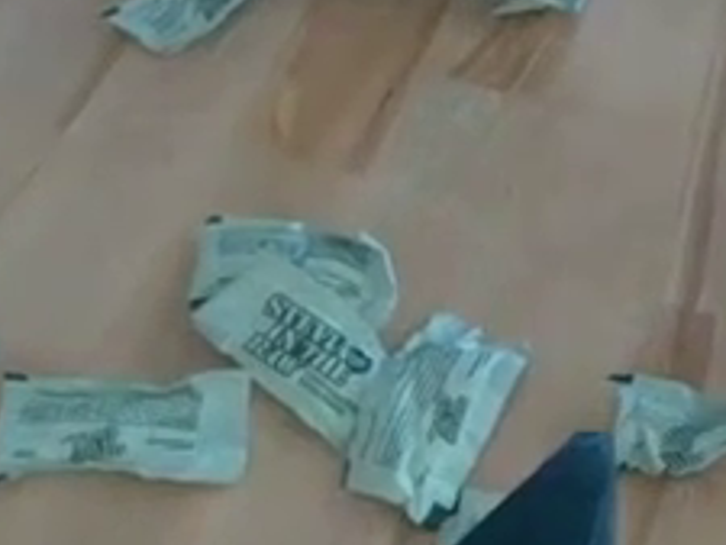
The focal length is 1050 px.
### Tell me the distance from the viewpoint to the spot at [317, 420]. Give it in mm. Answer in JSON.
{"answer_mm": 269}

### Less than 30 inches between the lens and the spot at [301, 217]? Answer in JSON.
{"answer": true}

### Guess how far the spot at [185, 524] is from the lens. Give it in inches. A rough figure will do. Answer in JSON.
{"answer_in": 10}

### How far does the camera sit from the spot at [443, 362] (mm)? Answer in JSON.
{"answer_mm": 271}

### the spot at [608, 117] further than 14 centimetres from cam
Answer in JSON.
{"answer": true}

